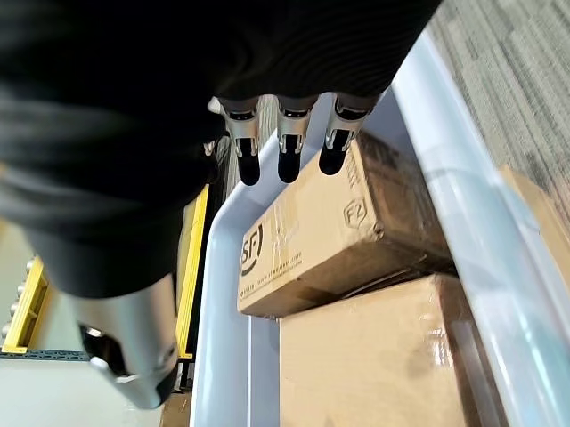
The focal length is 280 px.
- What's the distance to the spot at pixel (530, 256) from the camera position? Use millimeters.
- 122 mm.
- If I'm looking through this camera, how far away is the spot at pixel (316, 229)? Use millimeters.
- 287 mm.
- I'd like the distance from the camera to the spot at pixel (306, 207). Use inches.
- 12.4 in.
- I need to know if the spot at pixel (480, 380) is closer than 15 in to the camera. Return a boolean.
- True
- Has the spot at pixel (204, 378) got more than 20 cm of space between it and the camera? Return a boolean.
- True
